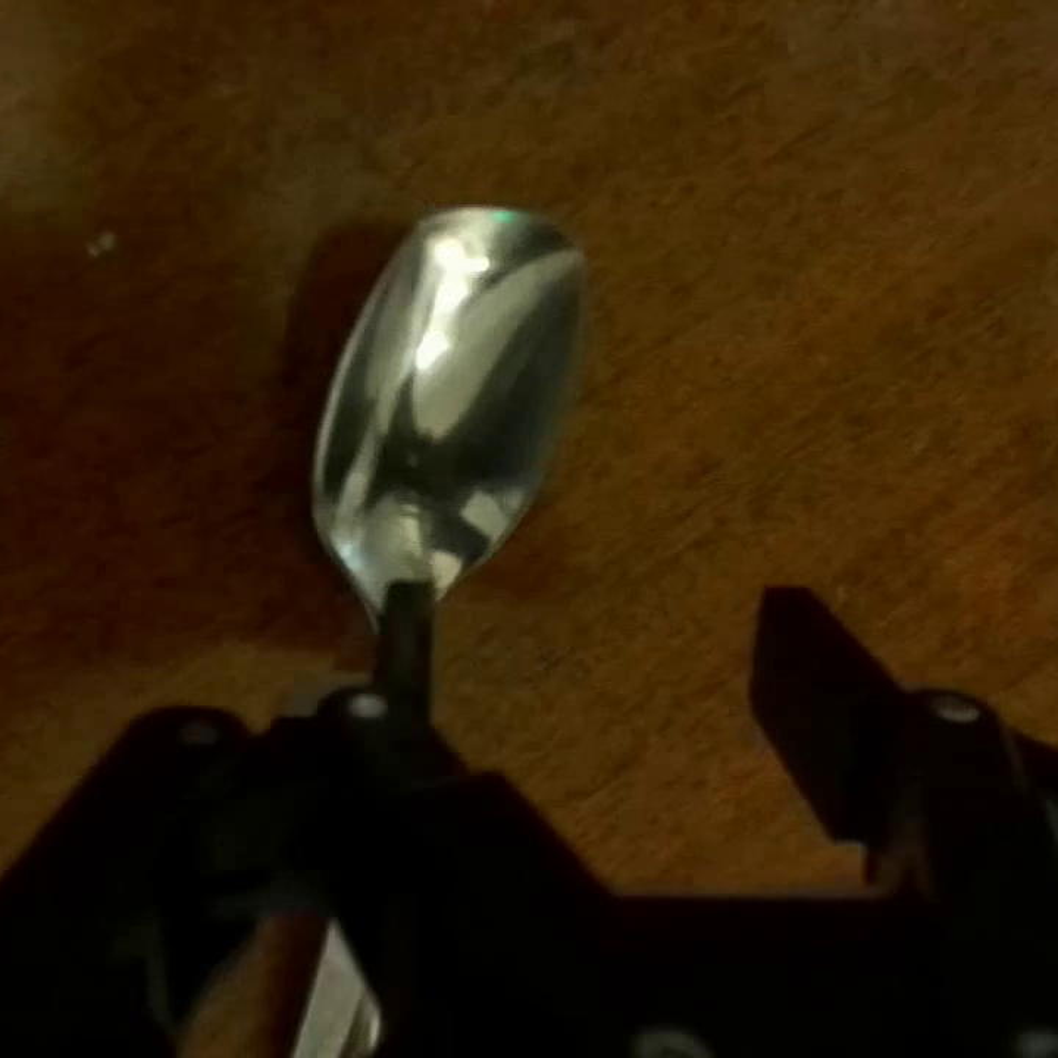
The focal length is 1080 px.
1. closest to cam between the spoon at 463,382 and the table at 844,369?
spoon
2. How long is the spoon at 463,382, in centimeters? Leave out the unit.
6.9
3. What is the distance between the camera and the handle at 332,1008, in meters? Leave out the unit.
0.189
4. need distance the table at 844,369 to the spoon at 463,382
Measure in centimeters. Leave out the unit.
8.4
